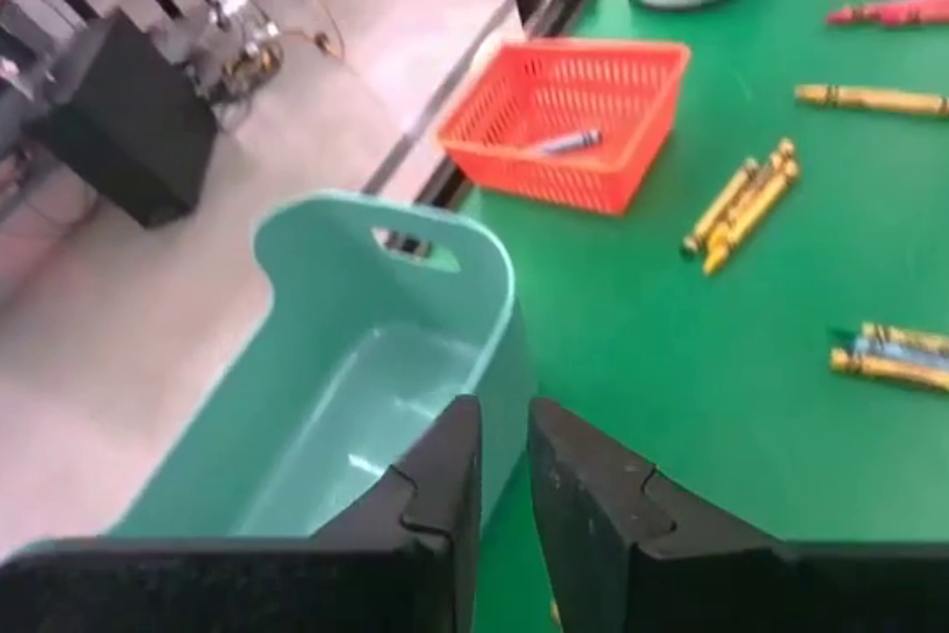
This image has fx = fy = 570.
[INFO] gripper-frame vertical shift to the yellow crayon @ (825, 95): 2.7 inches up
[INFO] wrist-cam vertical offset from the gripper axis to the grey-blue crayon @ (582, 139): 1.5 inches up
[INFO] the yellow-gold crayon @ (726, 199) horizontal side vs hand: Right
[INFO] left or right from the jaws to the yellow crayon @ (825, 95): Right
